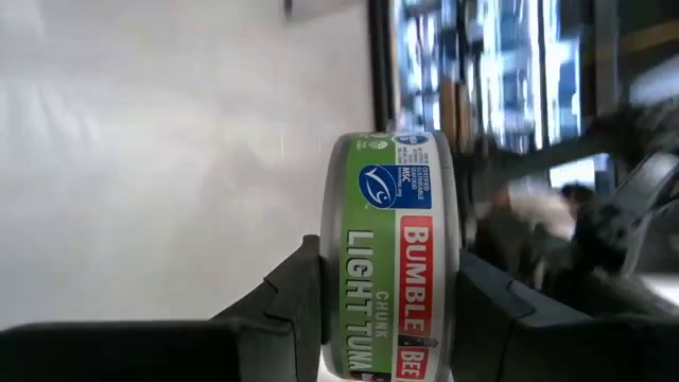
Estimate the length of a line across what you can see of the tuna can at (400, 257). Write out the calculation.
Physical span ~ 3.3 cm
Edge pixels: (321, 257), (457, 257)
Span in pixels = 457 - 321 = 136 px
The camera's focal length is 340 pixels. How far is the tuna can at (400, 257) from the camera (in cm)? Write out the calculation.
Depth = focal length * physical span / span in pixels = 340 * 3.3 / 136 = 8.2 cm
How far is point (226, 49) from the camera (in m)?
0.230
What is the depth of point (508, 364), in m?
0.059
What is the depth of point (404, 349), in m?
0.084
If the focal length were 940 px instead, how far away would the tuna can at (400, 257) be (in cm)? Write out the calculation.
Depth = focal length * physical span / span in pixels = 940 * 3.3 / 136 = 22.8 cm
